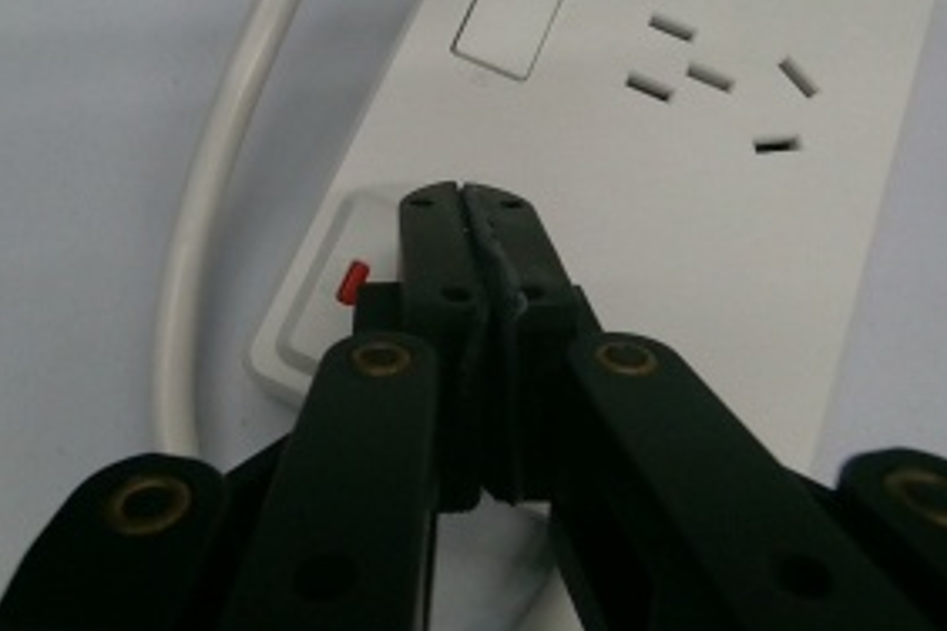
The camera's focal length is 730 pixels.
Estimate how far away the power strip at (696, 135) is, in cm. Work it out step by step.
True size ≈ 8.3 cm
Opposite edges: (397, 57), (881, 184)
Size in the image = sqrt((881 - 397)^2 + (184 - 57)^2) = 500 px
Distance from the camera = focal length * true size / size in the image = 730 * 8.3 / 500 = 12.1 cm
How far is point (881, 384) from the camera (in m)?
0.135
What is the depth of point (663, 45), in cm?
12.4
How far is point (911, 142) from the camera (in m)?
0.149
